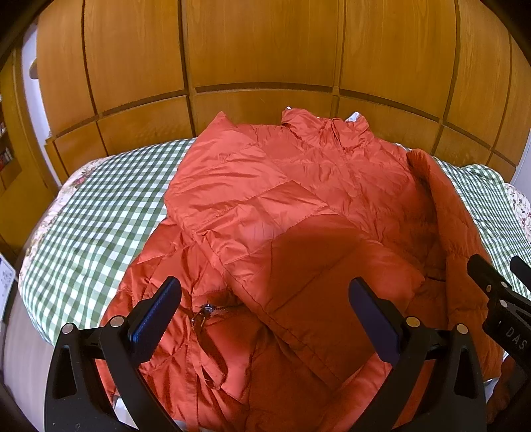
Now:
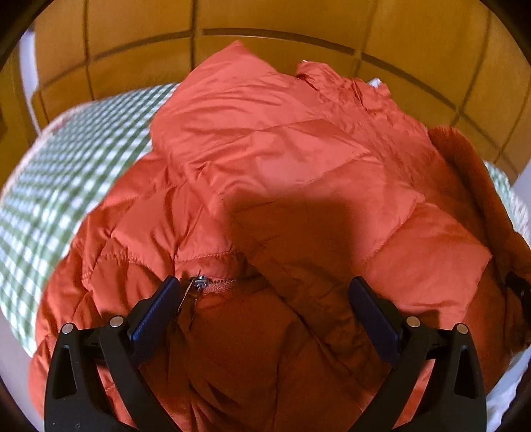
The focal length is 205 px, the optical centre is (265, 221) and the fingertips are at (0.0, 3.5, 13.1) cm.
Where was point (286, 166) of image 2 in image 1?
[260, 228]
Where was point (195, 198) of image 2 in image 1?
[202, 254]
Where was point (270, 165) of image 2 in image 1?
[249, 229]
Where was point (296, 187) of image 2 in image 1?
[267, 243]
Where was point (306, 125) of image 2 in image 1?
[276, 192]
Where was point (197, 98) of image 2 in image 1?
[196, 175]
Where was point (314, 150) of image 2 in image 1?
[281, 212]
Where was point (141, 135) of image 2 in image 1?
[157, 197]
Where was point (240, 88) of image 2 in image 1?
[227, 163]
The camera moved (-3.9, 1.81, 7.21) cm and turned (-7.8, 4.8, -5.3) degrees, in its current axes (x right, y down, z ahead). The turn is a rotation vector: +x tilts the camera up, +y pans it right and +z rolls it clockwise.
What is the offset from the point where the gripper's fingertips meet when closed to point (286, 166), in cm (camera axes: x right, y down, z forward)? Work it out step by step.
Match in image 1: (260, 228)
Lens distortion: small
Corrected for the turn = (260, 228) rotated by (7.8, -4.8, 5.3) degrees = (243, 199)
Disparity in x = 243 - 286 = -43 px
Pixels from centre = 243 - 265 = -22 px
Depth = (focal length * move right - pixels from centre * move ahead) / disparity = (205 * (-3.9) - (-22) * 7.21) / (-43) = (-799.5 - (-158.62)) / (-43) = -640.88 / (-43) = 14.9 cm
Right of the camera = (x - centre x) * depth / focal length = (286 - 265) * 14.9 / 205 = 1.5 cm
Down from the camera = (y - centre y) * depth / focal length = (166 - 221) * 14.9 / 205 = -4.0 cm
From the fingertips = (right, down, depth) - fingertips = (1.5, -4.0, 14.9) - (0.0, 3.5, 13.1) = (1.5, -7.5, 1.8) cm
Is that point where the fingertips would close? no
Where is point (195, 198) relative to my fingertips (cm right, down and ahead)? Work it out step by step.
Match in image 1: (202, 254)
Lens distortion: too large to triangulate
Depth ~ 15.0 cm
Right of the camera ~ -5.4 cm
Down from the camera ~ -1.8 cm
From the fingertips = (right, down, depth) - fingertips = (-5.4, -1.8, 15.0) - (0.0, 3.5, 13.1) = (-5.4, -5.3, 1.9) cm
Is that point where the fingertips would close? no
